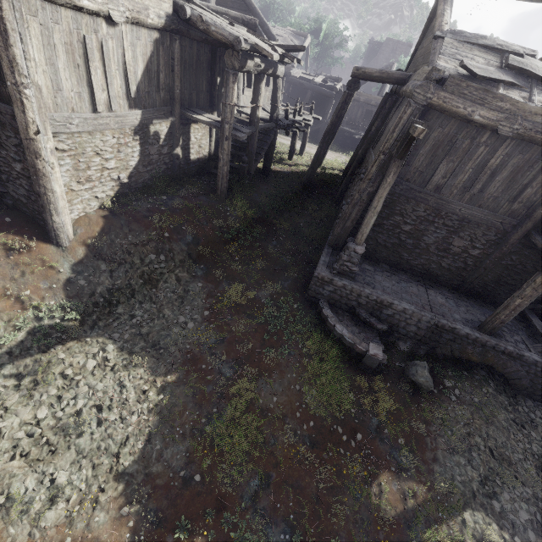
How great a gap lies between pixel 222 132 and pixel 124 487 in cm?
1020

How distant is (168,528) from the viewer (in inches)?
199

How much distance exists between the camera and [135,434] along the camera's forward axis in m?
5.94

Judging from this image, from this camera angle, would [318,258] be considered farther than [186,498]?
Yes

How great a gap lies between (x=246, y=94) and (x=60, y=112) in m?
9.95

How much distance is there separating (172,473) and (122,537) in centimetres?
113

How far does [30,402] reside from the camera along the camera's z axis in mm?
5863

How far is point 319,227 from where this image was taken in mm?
12484

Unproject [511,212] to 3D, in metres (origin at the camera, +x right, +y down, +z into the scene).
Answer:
(7.70, -1.88, 8.66)

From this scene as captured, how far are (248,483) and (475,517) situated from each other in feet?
17.5

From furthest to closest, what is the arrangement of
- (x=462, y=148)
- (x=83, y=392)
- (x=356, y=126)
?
(x=356, y=126), (x=462, y=148), (x=83, y=392)

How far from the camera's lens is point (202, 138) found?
39.4 feet

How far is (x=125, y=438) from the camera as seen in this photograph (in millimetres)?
5852

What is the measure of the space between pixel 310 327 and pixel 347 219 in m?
4.13

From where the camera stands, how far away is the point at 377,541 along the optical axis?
221 inches

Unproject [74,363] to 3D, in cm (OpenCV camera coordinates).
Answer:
(-479, 226, 662)

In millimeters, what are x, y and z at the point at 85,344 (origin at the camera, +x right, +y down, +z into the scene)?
(-4777, 1883, 6965)

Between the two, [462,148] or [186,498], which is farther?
[462,148]

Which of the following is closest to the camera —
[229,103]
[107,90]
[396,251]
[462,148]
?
[107,90]

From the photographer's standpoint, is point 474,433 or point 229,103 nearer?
point 474,433

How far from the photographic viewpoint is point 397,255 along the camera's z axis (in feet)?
34.2

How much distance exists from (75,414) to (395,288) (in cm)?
964

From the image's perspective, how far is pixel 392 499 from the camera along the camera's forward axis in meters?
6.17
